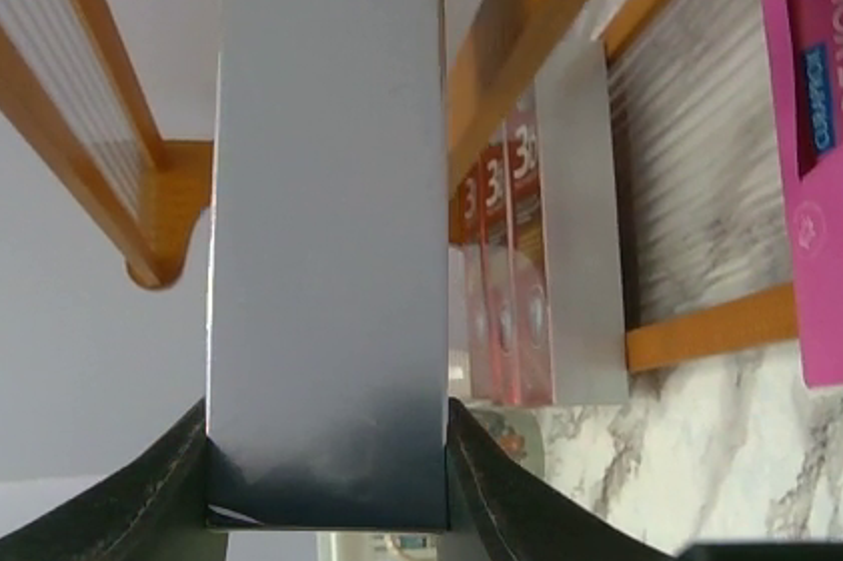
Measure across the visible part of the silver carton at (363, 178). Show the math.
True size ≈ 3.6 cm
Edges: (215, 178), (445, 178)
Apparent size = 445 - 215 = 230 px
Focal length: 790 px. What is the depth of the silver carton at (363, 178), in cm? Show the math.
Distance = focal length · true size / apparent size = 790 · 3.6 / 230 = 12.4 cm
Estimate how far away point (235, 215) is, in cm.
12.3
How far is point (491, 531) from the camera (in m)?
0.083
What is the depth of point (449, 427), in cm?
12.3
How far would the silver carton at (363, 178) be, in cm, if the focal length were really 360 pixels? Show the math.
Distance = focal length · true size / apparent size = 360 · 3.6 / 230 = 5.6 cm
